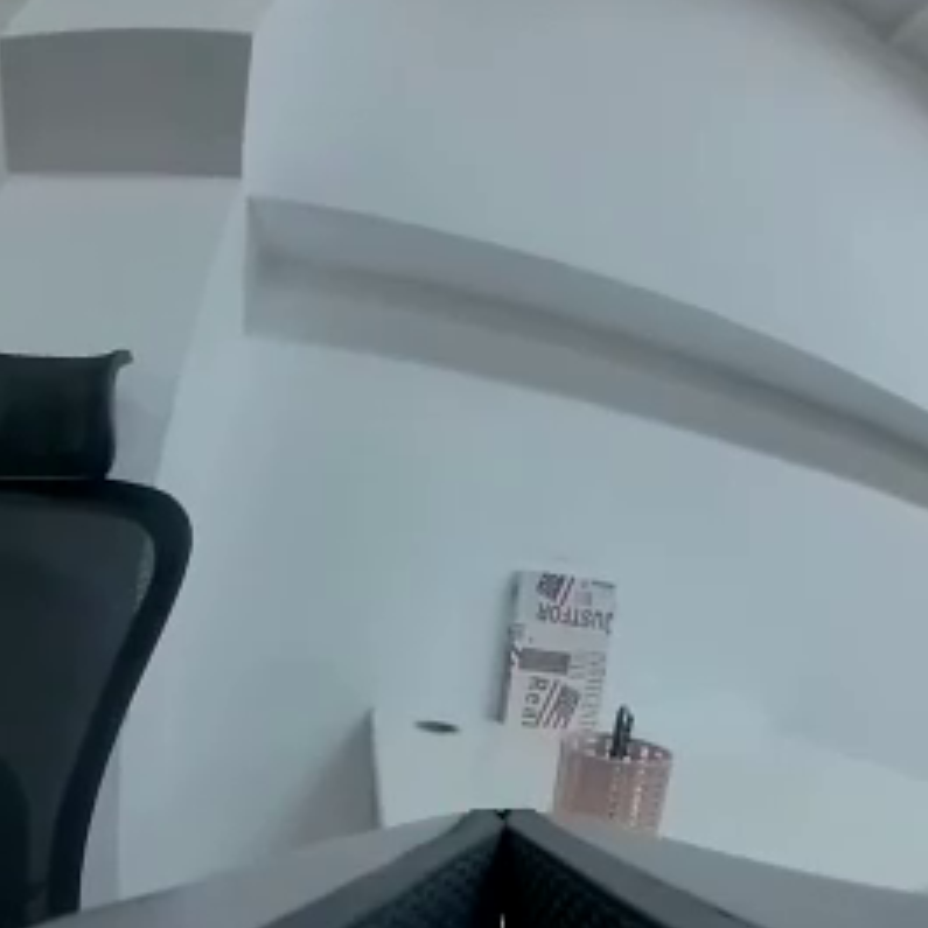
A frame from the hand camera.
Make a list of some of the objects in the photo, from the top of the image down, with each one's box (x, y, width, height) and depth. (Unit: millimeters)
- white printed box: [504, 571, 112, 157], 861 mm
- pink pen holder: [553, 732, 119, 101], 349 mm

